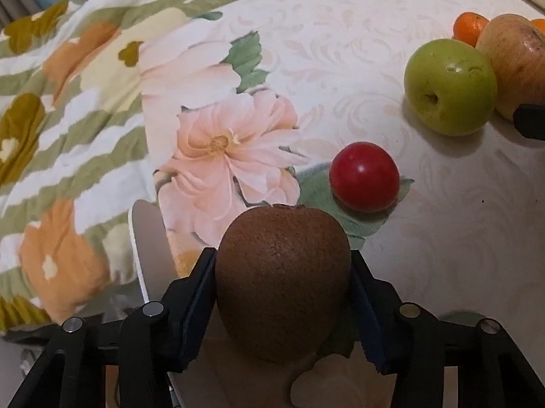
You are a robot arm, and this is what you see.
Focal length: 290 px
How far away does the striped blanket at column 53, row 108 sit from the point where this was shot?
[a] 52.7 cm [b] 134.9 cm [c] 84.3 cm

a

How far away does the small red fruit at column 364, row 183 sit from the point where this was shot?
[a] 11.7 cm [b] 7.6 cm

a

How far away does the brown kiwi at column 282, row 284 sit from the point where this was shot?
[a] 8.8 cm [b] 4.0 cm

a

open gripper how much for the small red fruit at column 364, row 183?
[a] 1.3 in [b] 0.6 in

a

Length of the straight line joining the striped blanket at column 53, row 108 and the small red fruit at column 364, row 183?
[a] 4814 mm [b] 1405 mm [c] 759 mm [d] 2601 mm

c

